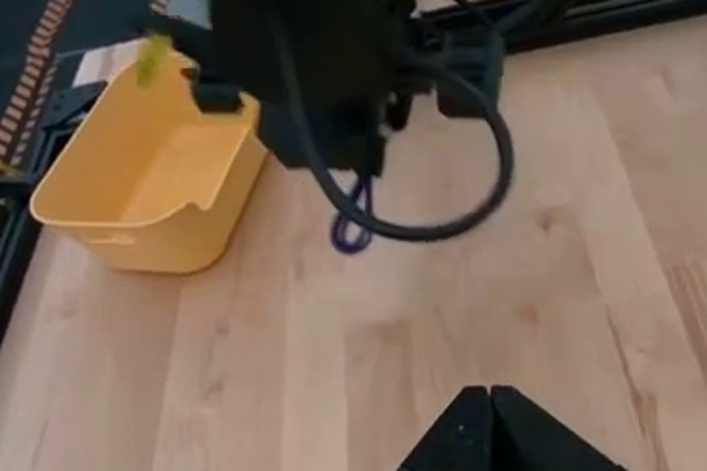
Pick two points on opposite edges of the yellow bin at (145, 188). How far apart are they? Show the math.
True size ≈ 16.2 cm
Edge pixels: (84, 121), (238, 219)
Apparent size = √((238 - 84)² + (219 - 121)²) = 183 px
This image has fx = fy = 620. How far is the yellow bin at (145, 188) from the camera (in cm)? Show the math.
Depth = focal length · true size / apparent size = 620 · 16.2 / 183 = 54.9 cm
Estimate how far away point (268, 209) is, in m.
0.535
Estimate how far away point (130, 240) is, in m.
0.470
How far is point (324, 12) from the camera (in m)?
0.236
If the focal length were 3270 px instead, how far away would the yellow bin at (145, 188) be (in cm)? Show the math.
Depth = focal length · true size / apparent size = 3270 · 16.2 / 183 = 289.5 cm
